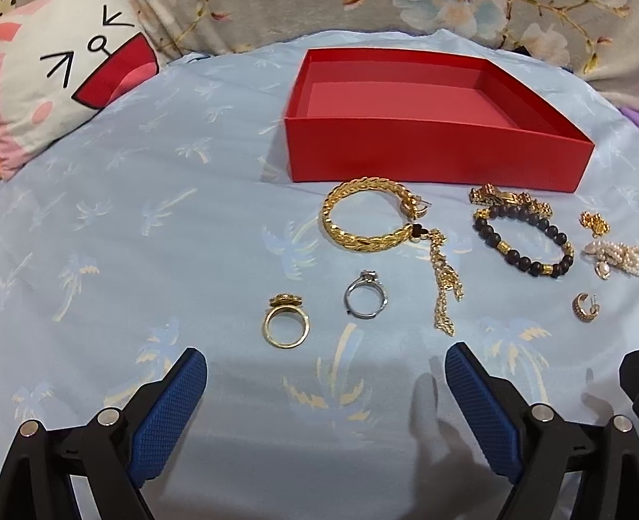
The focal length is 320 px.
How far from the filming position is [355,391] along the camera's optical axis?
0.124 meters

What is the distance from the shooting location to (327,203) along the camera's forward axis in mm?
195

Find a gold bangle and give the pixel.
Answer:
(368, 218)

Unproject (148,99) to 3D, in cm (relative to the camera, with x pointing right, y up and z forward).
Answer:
(-26.3, 24.4, 40.2)

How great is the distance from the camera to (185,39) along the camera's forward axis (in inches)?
19.88

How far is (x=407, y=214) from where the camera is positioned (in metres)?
0.194

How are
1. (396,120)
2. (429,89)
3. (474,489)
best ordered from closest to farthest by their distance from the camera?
(474,489), (396,120), (429,89)

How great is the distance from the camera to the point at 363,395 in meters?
0.123

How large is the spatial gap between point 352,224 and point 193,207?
0.110 metres

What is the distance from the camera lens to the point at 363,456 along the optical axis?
0.106 meters

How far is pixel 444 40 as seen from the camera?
0.445 m

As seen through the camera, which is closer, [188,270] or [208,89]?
[188,270]

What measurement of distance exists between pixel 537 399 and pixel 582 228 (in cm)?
14.9

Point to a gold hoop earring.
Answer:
(585, 307)

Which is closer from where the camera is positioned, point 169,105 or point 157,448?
point 157,448

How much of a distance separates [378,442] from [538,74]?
1.899 ft

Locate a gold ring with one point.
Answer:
[285,322]

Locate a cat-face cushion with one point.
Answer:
(60,73)

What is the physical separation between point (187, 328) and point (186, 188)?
126 mm

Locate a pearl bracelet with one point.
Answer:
(619, 254)

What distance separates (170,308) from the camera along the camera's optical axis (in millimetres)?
155

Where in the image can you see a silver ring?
(365,294)

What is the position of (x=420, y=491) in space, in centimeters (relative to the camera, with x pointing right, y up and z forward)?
(3.7, -8.7, 9.3)
